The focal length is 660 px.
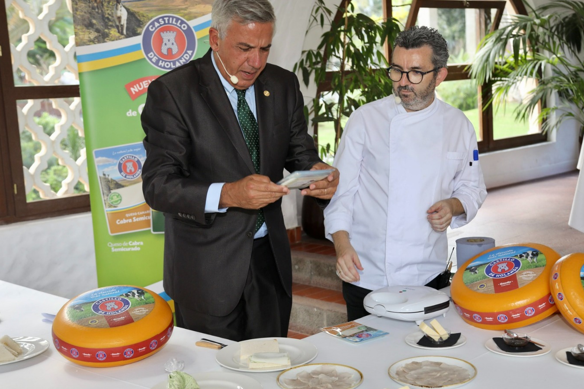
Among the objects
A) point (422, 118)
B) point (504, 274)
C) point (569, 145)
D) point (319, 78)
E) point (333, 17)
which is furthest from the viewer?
point (569, 145)

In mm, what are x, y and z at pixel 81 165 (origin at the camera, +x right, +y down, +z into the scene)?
(-1484, -205, 4645)

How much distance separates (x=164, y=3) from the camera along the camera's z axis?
3.31 m

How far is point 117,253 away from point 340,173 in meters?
1.61

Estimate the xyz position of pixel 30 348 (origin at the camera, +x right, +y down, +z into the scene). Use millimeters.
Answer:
(-697, 412, 1763)

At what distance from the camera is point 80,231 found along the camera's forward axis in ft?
14.6

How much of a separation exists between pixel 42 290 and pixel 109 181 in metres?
1.31

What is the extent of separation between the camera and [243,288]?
2113 mm

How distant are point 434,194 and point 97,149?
6.12ft

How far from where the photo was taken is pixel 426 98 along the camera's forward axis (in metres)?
2.21

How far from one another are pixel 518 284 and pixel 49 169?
360 centimetres

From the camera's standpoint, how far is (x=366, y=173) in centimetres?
231

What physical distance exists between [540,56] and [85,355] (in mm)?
7537

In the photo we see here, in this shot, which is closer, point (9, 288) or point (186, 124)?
point (186, 124)

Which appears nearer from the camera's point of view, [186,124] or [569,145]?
[186,124]

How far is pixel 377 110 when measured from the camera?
229 centimetres

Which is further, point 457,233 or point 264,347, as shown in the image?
point 457,233

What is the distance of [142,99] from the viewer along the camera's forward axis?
337cm

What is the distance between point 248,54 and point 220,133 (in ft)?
0.88

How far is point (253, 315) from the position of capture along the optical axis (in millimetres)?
2198

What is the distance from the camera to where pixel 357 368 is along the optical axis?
1.52m

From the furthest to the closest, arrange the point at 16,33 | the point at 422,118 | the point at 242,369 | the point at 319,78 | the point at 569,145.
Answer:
the point at 569,145
the point at 319,78
the point at 16,33
the point at 422,118
the point at 242,369

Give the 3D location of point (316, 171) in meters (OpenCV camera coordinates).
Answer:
(0.07, -0.06, 1.81)
